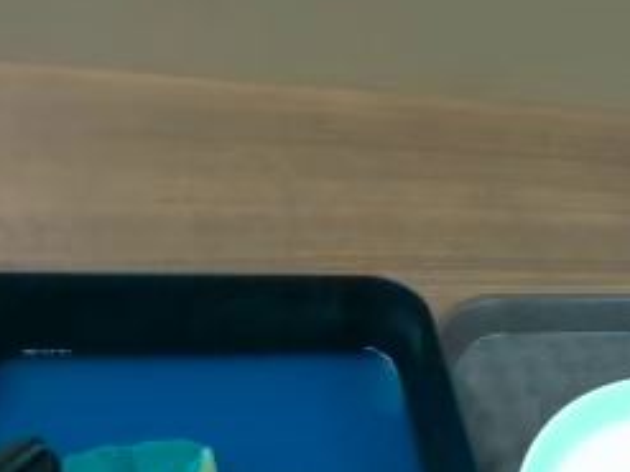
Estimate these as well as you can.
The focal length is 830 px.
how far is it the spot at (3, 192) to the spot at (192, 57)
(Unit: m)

0.190 metres

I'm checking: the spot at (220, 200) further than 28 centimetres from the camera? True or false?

true

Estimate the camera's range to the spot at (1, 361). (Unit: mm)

354 millimetres

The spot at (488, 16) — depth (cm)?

60.1 centimetres

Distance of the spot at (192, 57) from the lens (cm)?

61.0 centimetres

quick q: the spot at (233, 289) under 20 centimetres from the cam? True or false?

false

